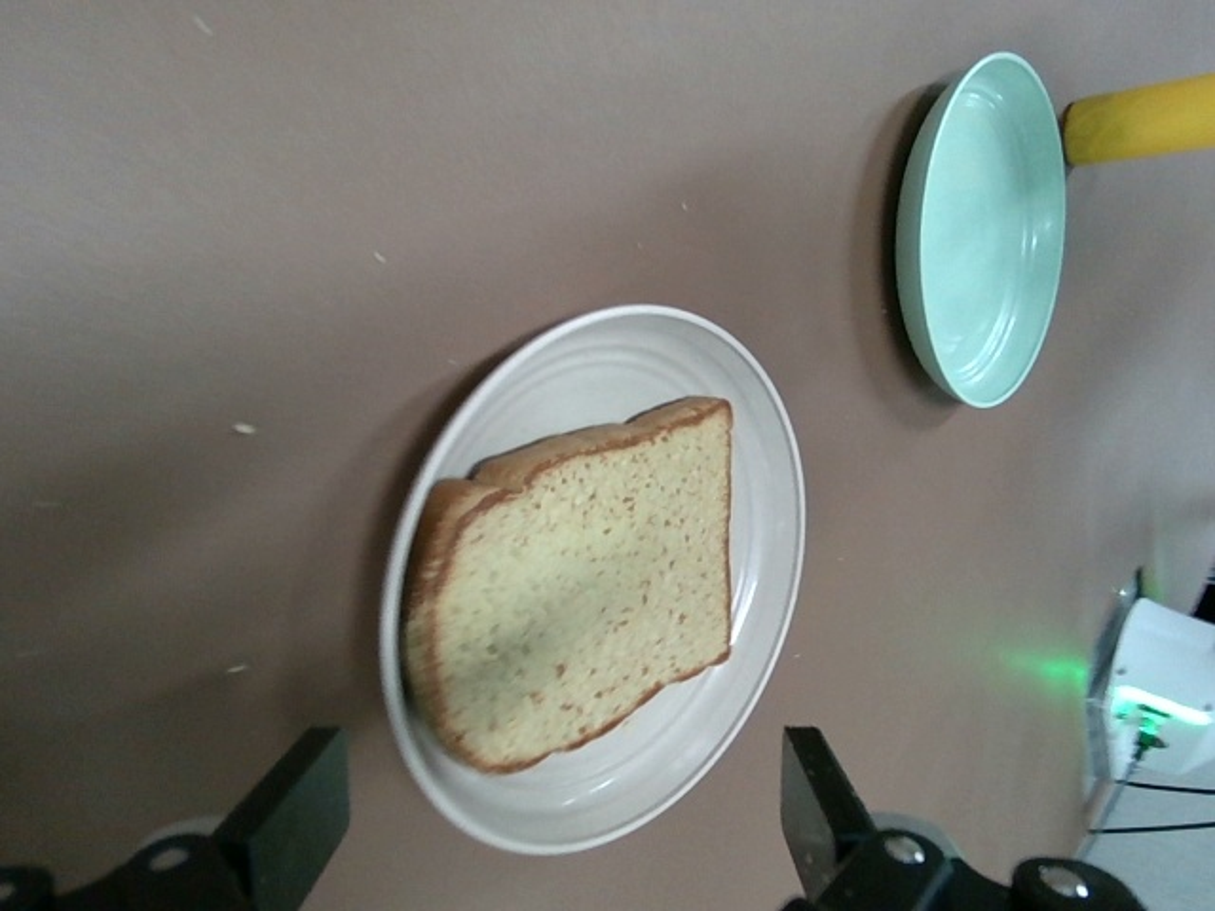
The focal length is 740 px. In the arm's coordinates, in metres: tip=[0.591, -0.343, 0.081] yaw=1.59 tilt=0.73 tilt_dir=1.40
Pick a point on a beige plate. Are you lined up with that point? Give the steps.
Beige plate: at (769, 458)
Going straight down, the gripper lands at: (419, 639)
Offset right in the image ≈ 0.178 m
Offset up in the image ≈ 0.026 m
Image right, in the arm's axes = (cos(yaw), sin(yaw)) = (cos(1.59), sin(1.59)) = (-0.019, 1.000)
Image up, in the arm's axes = (-sin(yaw), cos(yaw)) = (-1.000, -0.019)
Move = offset right · image right + offset up · image up = 0.178 · (-0.019, 1.000) + 0.026 · (-1.000, -0.019) = (-0.029, 0.178) m
Goal = tip + move = (0.591, -0.343) + (-0.029, 0.178) = (0.562, -0.165) m
Distance to move = √((-0.029)² + 0.178²) = 0.180 m
Lined up (within 0.02 m)? 0.180 ≥ 0.02, so no
